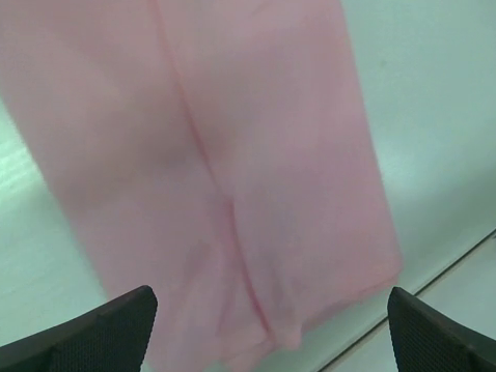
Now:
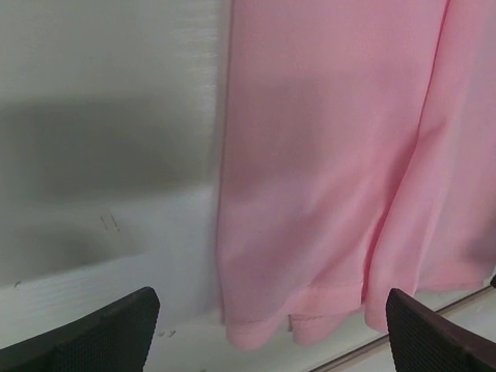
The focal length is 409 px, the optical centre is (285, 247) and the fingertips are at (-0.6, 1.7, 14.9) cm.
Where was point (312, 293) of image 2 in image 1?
[222, 341]
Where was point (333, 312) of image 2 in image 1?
[245, 348]
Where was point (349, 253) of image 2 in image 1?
[231, 304]
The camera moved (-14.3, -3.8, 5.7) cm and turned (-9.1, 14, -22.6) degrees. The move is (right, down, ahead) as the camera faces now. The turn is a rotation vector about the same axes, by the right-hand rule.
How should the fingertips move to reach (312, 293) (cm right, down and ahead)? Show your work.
Same point in image 1: (222, 341)
Lens distortion: small
Without the rotation = (222, 341) rotated by (9.1, -14, 22.6) degrees = (97, 227)
Disparity in x = 97 − 312 = -215 px
Pixels from centre = 97 − 285 = -188 px
Depth = (focal length × move right − pixels from centre × move ahead) ÷ disparity = (409 × (-14.3) − (-188) × 5.7) ÷ (-215) = (-5848.7 − (-1071.6)) ÷ (-215) = -4777.1 ÷ (-215) = 22.2 cm
Right of the camera = (x − centre x) × depth ÷ focal length = (312 − 285) × 22.2 ÷ 409 = 1.5 cm
Down from the camera = (y − centre y) × depth ÷ focal length = (293 − 247) × 22.2 ÷ 409 = 2.5 cm
Offset = (right, down, depth) − fingertips = (1.5, 2.5, 22.2) − (-0.6, 1.7, 14.9) = (2.1, 0.8, 7.3) cm
Between the fingers? no
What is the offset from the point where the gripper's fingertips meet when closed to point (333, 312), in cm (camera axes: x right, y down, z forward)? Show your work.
Same point in image 1: (245, 348)
Lens distortion: small
Without the rotation = (245, 348) rotated by (9.1, -14, 22.6) degrees = (119, 243)
Disparity in x = 119 − 333 = -214 px
Pixels from centre = 119 − 285 = -166 px
Depth = (focal length × move right − pixels from centre × move ahead) ÷ disparity = (409 × (-14.3) − (-166) × 5.7) ÷ (-214) = (-5848.7 − (-946.2)) ÷ (-214) = -4902.5 ÷ (-214) = 22.9 cm
Right of the camera = (x − centre x) × depth ÷ focal length = (333 − 285) × 22.9 ÷ 409 = 2.7 cm
Down from the camera = (y − centre y) × depth ÷ focal length = (312 − 247) × 22.9 ÷ 409 = 3.6 cm
Offset = (right, down, depth) − fingertips = (2.7, 3.6, 22.9) − (-0.6, 1.7, 14.9) = (3.3, 1.9, 8.0) cm
Between the fingers? no
